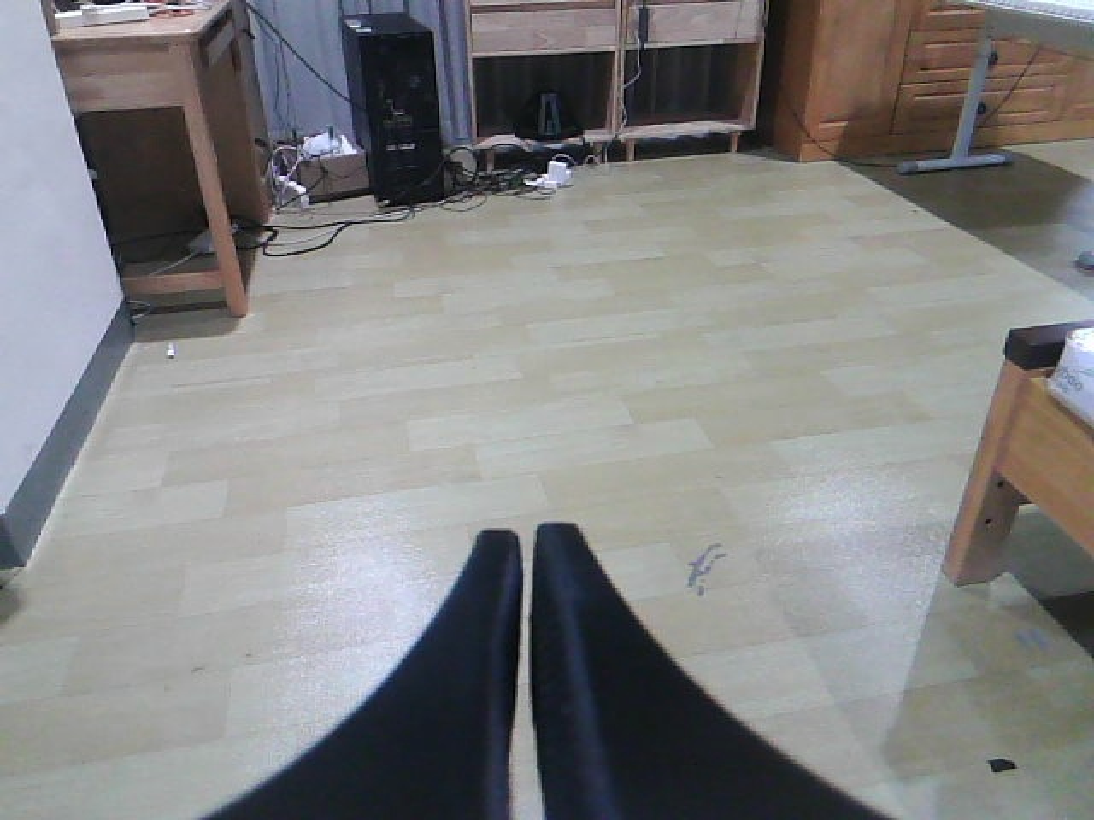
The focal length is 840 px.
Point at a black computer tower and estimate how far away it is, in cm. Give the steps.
Pixel: (388, 84)
Edge pixels: (366, 112), (439, 101)
Apparent size = sqrt((439 - 366)^2 + (112 - 101)^2) = 74 px
Physical size: about 25.2 cm
Distance = focal length * physical size / apparent size = 840 * 25.2 / 74 = 286.1 cm
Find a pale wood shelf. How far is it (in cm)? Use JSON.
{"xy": [616, 60], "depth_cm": 326.4}
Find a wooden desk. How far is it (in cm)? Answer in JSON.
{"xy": [163, 84], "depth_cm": 198.9}
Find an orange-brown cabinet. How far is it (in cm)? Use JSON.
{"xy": [855, 76], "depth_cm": 324.4}
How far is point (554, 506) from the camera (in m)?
1.549
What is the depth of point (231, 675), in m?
1.238
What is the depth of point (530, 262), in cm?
258.8
